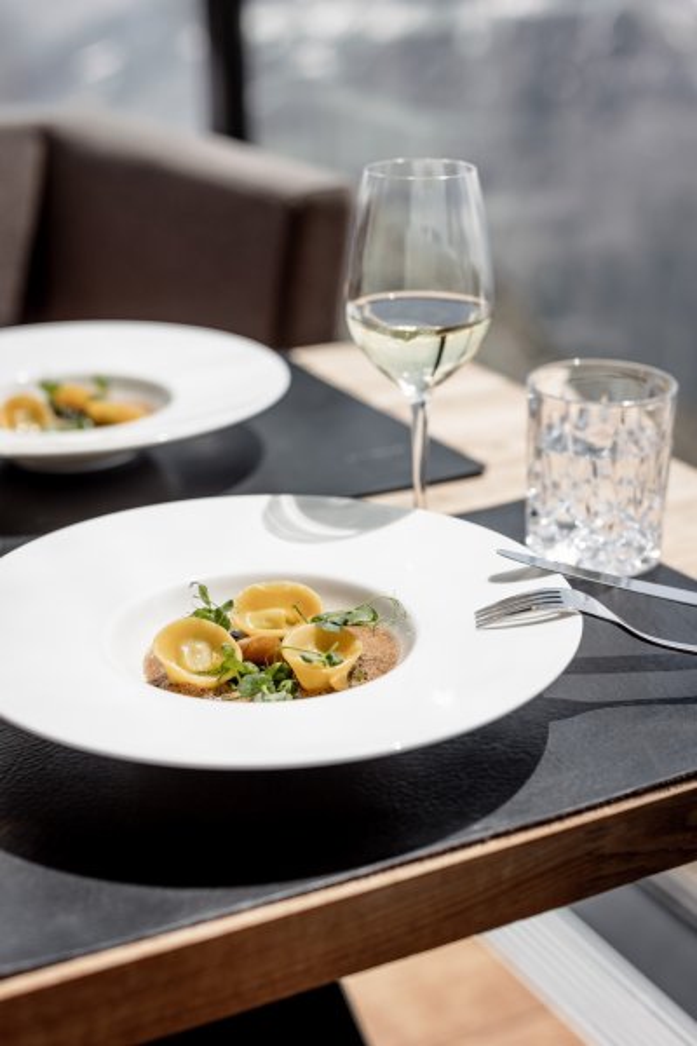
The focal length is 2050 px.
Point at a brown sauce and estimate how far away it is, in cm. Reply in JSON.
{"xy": [361, 673], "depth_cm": 94.9}
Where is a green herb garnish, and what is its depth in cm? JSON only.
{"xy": [255, 677], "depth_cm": 93.2}
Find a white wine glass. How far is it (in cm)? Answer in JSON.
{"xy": [420, 281], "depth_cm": 109.8}
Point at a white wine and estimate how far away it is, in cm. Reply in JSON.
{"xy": [419, 333], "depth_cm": 109.7}
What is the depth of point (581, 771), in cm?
91.5
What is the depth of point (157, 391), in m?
1.366
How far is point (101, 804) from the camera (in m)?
0.895
